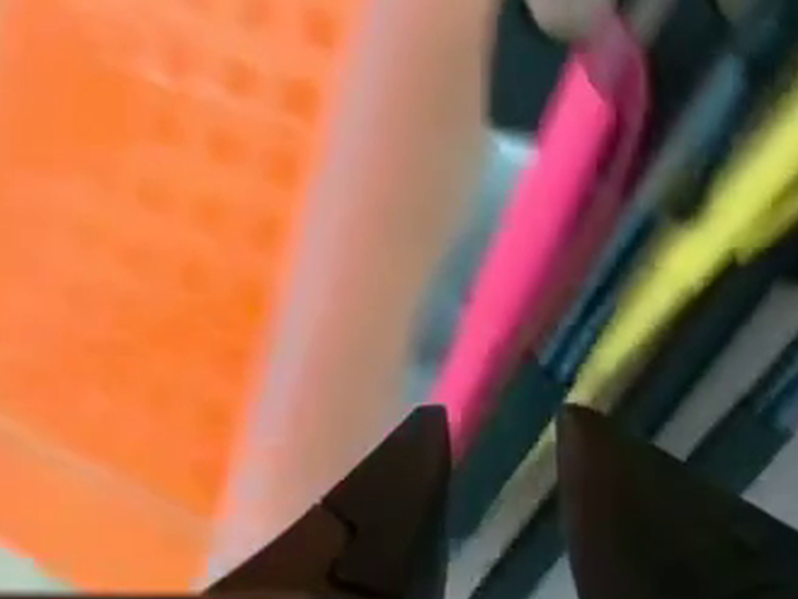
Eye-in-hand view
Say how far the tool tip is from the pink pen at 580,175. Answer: approx 4.9 centimeters
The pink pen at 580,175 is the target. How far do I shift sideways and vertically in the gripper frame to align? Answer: right 1.6 centimeters; up 2.8 centimeters
